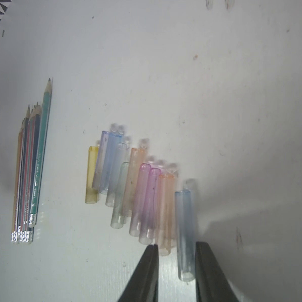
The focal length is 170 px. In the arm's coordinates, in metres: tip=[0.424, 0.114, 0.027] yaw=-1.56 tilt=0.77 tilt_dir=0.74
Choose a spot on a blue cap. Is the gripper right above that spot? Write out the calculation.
Blue cap: at (185, 230)
Going straight down, the gripper lands at: (179, 246)
Error right in the image: about 0.006 m
Error up in the image: about 0.011 m
Image right, in the arm's axes = (cos(yaw), sin(yaw)) = (cos(-1.56), sin(-1.56)) = (0.011, -1.000)
Image up, in the arm's axes = (-sin(yaw), cos(yaw)) = (1.000, 0.011)
Move = error right * image right + error up * image up = 0.006 * (0.011, -1.000) + 0.011 * (1.000, 0.011) = (0.011, -0.006) m
New position = tip + move = (0.424, 0.114) + (0.011, -0.006) = (0.435, 0.108) m
Length of the move = sqrt(0.011^2 + (-0.006)^2) = 0.013 m
Lined up (within 0.02 m)? 0.013 < 0.02, so yes
